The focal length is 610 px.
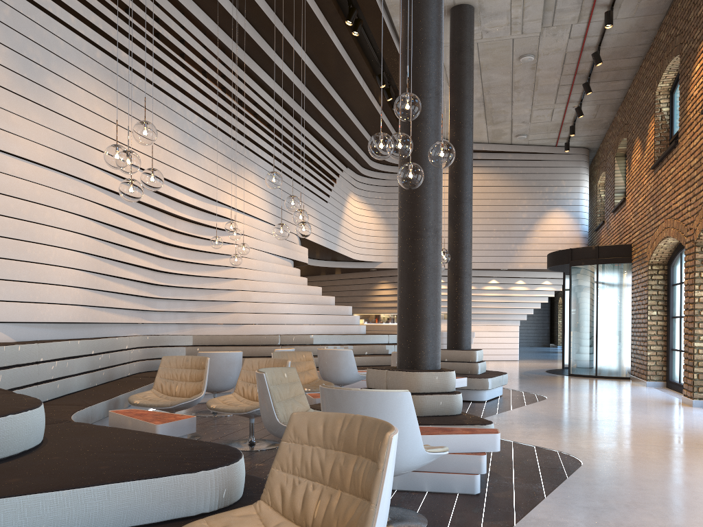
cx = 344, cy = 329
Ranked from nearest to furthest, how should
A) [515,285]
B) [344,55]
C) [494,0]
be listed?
[494,0], [344,55], [515,285]

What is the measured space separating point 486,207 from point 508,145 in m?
1.76

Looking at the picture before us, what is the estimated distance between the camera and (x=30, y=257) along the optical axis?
5.40 meters

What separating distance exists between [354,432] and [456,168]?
25.9ft

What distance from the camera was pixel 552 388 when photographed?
1047 centimetres

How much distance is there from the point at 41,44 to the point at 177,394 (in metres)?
3.44

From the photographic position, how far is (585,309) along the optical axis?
42.2 feet

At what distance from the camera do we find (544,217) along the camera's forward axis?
1710cm

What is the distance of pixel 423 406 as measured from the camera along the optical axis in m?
4.79

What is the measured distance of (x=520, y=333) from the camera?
110ft

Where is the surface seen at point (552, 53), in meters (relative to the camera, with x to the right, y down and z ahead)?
(3.87, -5.11, 11.24)

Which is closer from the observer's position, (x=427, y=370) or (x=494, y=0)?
(x=427, y=370)

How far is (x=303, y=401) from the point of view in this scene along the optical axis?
15.0ft

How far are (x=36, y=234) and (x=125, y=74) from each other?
2.37m

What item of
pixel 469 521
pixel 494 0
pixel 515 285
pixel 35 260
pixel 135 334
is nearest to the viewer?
pixel 469 521

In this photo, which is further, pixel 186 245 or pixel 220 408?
pixel 186 245

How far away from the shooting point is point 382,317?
749 inches

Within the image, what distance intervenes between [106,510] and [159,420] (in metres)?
2.53

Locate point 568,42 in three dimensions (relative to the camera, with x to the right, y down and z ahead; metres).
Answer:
(3.99, -5.11, 10.77)

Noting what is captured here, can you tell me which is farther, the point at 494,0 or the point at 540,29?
the point at 540,29

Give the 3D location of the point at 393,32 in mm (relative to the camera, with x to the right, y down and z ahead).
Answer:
(840, -5056, 10321)

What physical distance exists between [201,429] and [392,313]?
1302cm

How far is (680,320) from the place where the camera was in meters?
10.2
